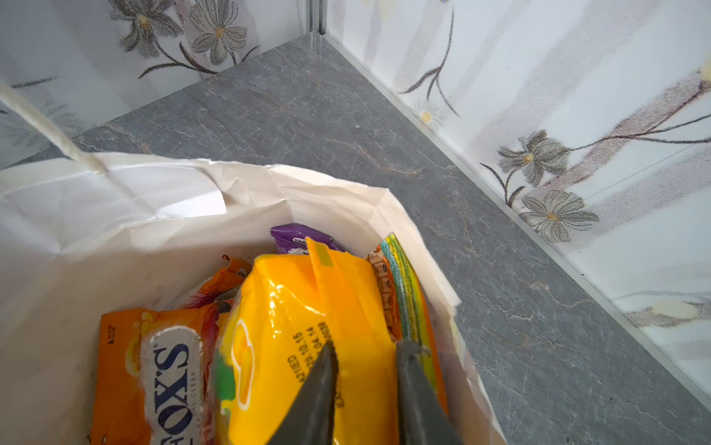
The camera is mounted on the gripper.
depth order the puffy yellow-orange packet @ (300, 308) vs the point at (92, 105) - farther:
The point at (92, 105).
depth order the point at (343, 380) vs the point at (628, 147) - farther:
The point at (628, 147).
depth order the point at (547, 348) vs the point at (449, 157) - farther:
The point at (449, 157).
